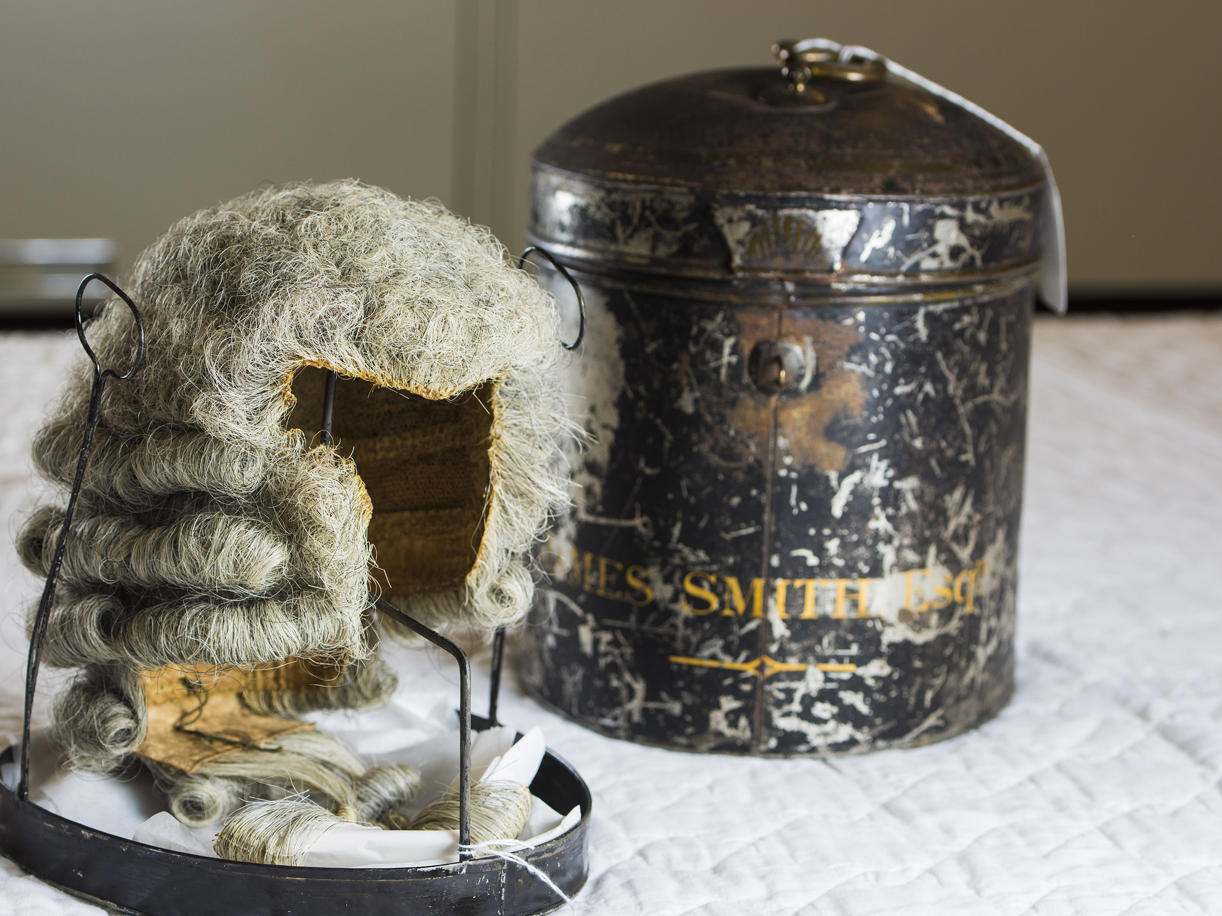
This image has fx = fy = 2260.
Q1. Range to the metal stand wire frame near (74, 499) (inches)?
A1. 30.5 inches from the camera.

Q2. How far does the brass clasp on lid near (816, 67) sit from the metal stand wire frame near (74, 499) (inches)?
A2. Roughly 14.7 inches in a straight line.

Q3. How far is the black metal canister near (790, 411) located from the grey curly wig near (288, 499) (inches)?
A3. About 9.8 inches, straight-line.

Q4. Length of the straight line joining the canister lid near (796, 179) and the spot at pixel (898, 459) (inches)?
A4. Around 4.8 inches.

Q5. Can you tell how far the canister lid near (796, 179) is from the camera (inches)?
A5. It's roughly 34.9 inches from the lens.

Q6. What's the camera-distance offset of the spot at pixel (898, 459) beyond the grey curly wig near (288, 499) (inches)?
A6. 6.6 inches.

Q7. What's the depth of the brass clasp on lid near (816, 67) in this frame (inches)?
A7. About 37.2 inches from the camera.

Q8. What distance separates the spot at pixel (564, 171) from the camera (inches)?
A8. I'd estimate 36.7 inches.

